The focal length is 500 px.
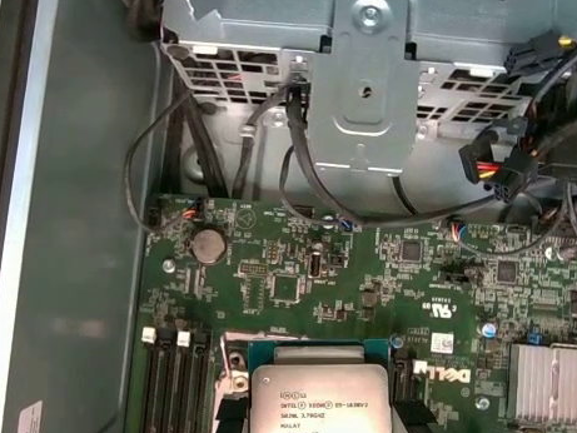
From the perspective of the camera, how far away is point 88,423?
24.5 cm

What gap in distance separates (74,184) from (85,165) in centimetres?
1.3

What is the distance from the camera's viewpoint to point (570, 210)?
28.9 cm

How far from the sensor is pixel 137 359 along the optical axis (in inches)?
11.63

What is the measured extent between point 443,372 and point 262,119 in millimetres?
193

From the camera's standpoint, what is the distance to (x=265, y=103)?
0.996 ft

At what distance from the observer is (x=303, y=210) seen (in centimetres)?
30.4

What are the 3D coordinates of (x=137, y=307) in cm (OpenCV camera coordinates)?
(-9.2, 5.5, 30.0)

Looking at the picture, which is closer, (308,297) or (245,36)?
(245,36)

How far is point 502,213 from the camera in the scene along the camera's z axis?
31.5cm

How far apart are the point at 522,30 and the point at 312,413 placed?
0.193 meters

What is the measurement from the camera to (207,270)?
0.302 m

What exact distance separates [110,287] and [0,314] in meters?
0.110

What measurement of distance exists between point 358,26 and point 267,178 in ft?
0.396

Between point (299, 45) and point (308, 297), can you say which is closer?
point (299, 45)

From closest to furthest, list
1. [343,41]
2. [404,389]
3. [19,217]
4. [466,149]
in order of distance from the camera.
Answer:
[19,217] → [343,41] → [466,149] → [404,389]

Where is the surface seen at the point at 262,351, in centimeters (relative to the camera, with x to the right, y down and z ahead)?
(-0.9, 4.5, 16.5)

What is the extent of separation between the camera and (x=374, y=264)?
0.300 m

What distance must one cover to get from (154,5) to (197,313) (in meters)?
0.172

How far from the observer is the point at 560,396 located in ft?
0.922

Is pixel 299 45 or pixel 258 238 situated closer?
pixel 299 45

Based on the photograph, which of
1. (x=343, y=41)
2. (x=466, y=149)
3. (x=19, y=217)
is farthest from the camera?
(x=466, y=149)

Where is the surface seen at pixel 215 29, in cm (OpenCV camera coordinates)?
(-3.4, -8.8, 23.3)
